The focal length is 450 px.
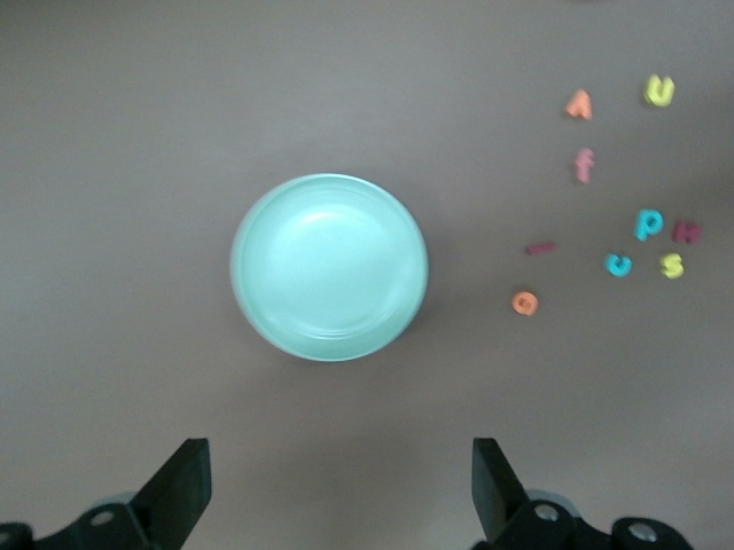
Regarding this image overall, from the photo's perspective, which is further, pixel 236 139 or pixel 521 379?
pixel 521 379

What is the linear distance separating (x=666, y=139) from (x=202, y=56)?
0.489 metres

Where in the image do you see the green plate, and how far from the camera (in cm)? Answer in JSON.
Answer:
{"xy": [329, 267], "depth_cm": 47.8}

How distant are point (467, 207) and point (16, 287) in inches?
19.36

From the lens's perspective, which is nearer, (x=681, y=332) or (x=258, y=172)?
(x=258, y=172)

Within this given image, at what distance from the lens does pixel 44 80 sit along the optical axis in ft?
1.424

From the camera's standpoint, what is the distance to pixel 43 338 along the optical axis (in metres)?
0.486

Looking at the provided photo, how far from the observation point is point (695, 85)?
0.460m

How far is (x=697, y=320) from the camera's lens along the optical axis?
0.515 meters

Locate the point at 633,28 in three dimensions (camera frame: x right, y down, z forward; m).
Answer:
(0.266, -0.255, 0.446)

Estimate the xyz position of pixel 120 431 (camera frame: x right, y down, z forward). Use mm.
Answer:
(-290, 176, 512)

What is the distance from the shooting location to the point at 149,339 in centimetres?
49.2

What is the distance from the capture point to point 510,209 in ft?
1.570

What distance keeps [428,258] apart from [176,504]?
0.391m

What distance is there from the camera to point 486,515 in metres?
0.128

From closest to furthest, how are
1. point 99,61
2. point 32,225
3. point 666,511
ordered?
point 99,61, point 32,225, point 666,511

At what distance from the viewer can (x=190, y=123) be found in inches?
17.62

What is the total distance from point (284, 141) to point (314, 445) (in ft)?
1.136
